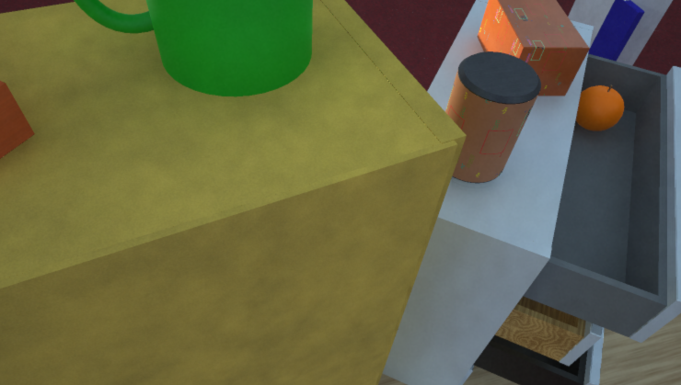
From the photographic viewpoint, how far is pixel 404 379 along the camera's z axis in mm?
757

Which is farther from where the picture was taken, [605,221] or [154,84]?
[605,221]

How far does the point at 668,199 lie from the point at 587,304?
0.515 ft

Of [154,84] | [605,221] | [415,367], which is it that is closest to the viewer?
[154,84]

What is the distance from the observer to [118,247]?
200 mm

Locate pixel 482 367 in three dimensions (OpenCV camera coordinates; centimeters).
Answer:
(19.8, 24.4, 67.2)

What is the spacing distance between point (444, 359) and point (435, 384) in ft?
0.30

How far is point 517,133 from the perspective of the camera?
0.45 metres

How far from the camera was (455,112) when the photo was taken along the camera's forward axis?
17.63 inches

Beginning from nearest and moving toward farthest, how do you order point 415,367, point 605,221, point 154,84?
point 154,84, point 605,221, point 415,367

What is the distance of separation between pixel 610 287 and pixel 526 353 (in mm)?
269

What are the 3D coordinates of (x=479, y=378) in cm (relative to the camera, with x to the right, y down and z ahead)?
(22.6, 30.1, 78.2)

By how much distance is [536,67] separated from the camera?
56.2 centimetres

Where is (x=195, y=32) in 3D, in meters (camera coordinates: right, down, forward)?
(-0.071, -0.078, 0.239)

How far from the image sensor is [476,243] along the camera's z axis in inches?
18.33

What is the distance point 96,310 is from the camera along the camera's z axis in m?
0.22

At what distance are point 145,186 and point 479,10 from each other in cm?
63.7

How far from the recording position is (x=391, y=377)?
77.2 cm

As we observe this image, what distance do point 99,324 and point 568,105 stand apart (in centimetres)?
55.5

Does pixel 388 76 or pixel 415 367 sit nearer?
pixel 388 76

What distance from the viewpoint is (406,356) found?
0.70 m

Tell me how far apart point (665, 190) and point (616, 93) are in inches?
7.36
